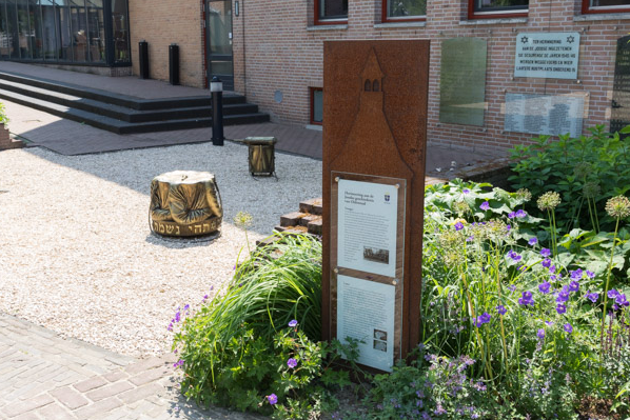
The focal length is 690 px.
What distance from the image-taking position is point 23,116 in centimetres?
1627

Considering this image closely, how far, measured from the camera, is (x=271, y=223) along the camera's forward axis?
761 cm

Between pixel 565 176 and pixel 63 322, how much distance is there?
407 cm

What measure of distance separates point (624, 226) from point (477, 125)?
6.62 m

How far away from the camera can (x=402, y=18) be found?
12527 mm

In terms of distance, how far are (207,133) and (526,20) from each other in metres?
6.58

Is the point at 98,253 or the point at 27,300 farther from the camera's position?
the point at 98,253

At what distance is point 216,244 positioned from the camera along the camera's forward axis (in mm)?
6867

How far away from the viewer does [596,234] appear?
4.92 metres

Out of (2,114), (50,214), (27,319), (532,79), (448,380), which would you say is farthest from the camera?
(2,114)

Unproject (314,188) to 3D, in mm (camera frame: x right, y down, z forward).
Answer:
(-16, -288, 9307)

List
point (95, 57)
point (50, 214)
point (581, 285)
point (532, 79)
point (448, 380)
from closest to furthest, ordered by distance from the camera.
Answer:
point (448, 380), point (581, 285), point (50, 214), point (532, 79), point (95, 57)

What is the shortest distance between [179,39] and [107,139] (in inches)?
264

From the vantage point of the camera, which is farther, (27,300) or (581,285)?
(27,300)

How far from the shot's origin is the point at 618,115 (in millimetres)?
9784

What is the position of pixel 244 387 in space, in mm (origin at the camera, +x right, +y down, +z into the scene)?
(-379, 950, 3735)

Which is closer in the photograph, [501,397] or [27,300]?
[501,397]

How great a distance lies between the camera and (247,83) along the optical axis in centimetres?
1638

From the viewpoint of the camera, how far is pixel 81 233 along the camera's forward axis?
7140 mm

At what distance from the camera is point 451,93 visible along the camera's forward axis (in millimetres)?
11849

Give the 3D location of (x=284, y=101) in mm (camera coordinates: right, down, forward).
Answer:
(-680, -2429, 15360)

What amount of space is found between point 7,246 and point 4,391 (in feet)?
10.3

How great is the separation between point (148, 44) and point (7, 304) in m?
16.5
